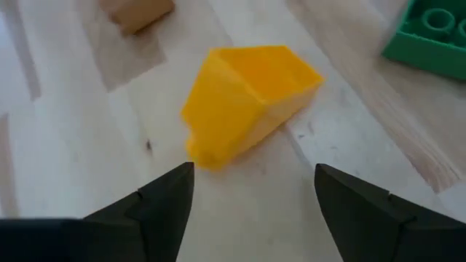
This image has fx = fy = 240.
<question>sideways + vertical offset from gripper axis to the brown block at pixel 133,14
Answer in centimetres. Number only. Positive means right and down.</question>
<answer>-7.7, -7.4</answer>
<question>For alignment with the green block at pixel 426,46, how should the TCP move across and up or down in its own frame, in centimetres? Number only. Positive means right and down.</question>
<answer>8.5, -5.5</answer>
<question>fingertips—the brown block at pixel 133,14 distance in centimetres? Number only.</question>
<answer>13.2</answer>
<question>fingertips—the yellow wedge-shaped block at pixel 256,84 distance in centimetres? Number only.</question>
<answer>4.0</answer>
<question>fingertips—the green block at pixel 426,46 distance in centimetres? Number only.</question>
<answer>10.5</answer>
